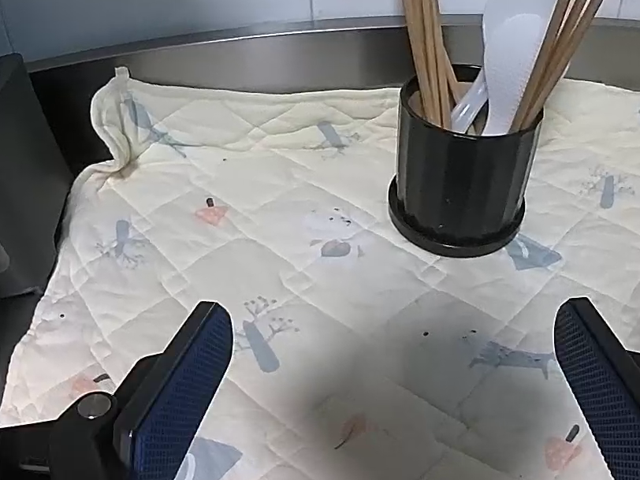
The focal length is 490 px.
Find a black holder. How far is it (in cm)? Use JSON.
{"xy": [457, 191], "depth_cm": 33.3}
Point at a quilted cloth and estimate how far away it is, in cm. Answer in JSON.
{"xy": [396, 473], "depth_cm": 23.9}
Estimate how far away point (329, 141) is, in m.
0.468
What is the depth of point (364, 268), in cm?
35.7
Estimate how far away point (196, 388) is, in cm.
8.9
